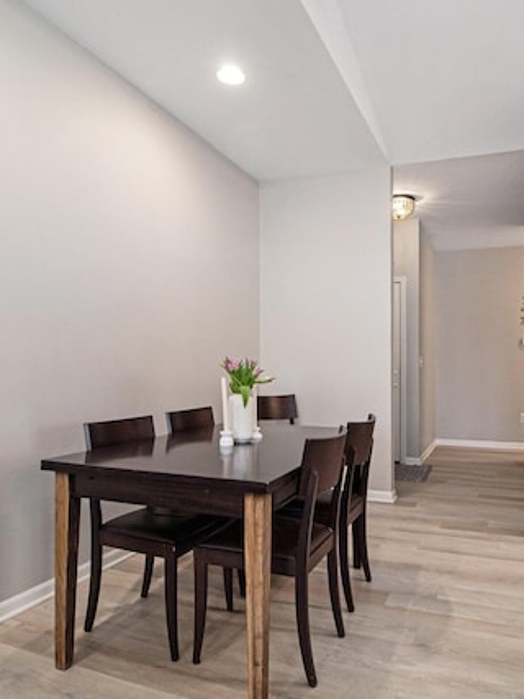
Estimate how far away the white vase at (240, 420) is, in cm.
228.9
